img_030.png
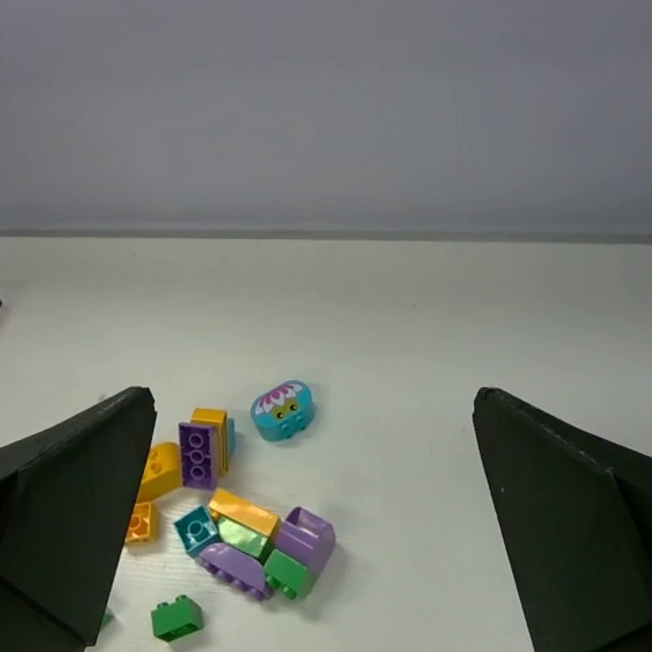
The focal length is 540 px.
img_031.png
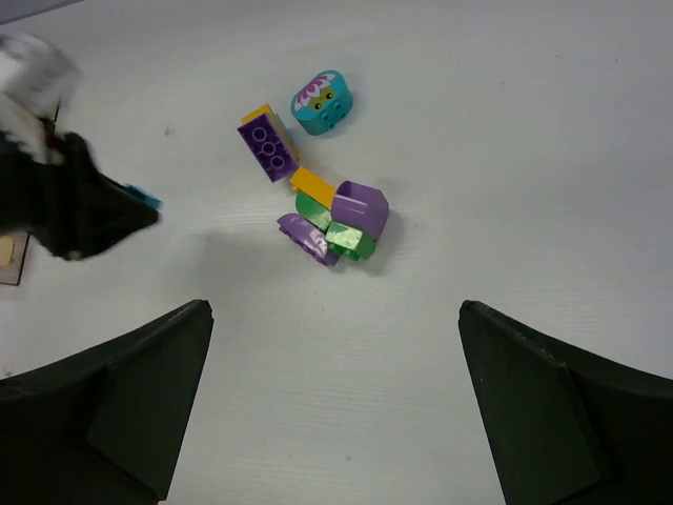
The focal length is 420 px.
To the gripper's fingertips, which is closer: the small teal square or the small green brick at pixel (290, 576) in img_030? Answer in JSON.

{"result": "small green brick"}

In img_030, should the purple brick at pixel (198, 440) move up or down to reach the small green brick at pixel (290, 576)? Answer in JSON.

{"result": "down"}

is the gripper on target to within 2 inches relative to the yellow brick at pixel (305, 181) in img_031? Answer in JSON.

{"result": false}

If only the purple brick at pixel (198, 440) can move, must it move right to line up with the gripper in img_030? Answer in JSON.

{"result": true}

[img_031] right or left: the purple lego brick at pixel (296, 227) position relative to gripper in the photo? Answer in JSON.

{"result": "left"}

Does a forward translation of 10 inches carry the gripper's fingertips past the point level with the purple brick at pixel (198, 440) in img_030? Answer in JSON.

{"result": true}

